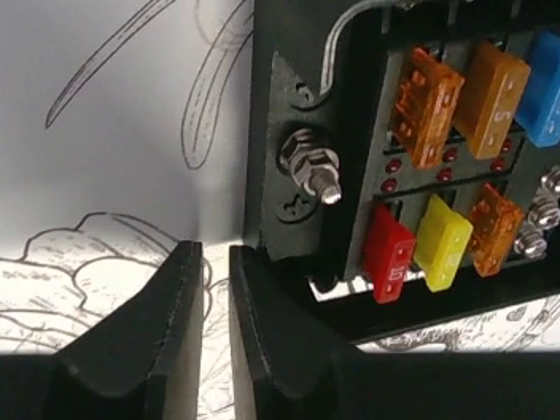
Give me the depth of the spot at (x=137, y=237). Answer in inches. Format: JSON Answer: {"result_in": 5.7}
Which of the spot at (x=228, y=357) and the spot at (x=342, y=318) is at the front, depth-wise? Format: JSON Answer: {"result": "spot at (x=342, y=318)"}
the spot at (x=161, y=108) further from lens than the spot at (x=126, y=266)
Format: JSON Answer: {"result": false}
